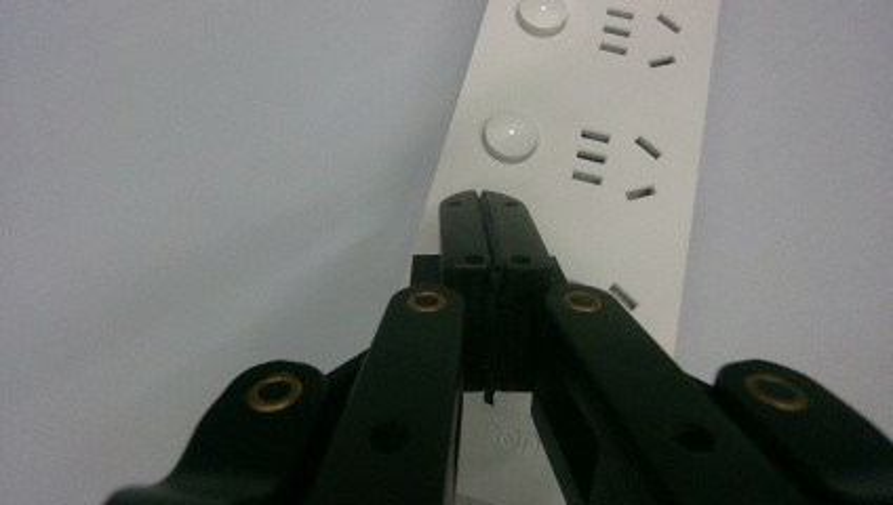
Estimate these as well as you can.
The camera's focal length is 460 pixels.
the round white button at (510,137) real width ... 1.5 centimeters
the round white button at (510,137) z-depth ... 12.0 centimeters
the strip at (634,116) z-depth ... 12.6 centimeters
